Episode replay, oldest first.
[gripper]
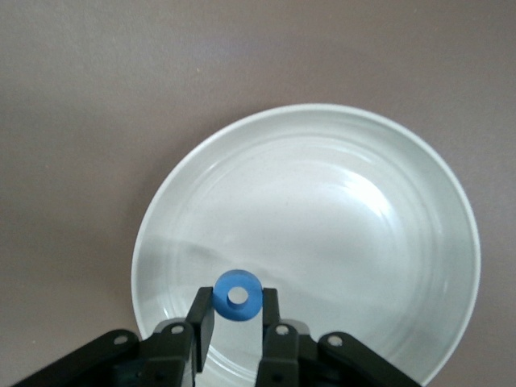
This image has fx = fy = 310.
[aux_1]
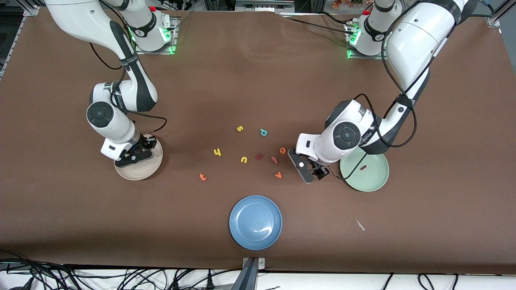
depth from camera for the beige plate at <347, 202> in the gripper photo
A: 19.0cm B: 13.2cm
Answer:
A
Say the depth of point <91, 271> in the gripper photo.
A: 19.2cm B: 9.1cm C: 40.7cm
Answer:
A
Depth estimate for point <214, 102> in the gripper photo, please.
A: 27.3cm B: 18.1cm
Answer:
B
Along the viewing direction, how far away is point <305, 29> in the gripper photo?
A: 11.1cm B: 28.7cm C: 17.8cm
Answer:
C
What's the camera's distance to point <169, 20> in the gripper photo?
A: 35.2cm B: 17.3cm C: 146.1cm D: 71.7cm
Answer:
B
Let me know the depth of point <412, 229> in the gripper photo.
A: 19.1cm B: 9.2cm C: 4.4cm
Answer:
A
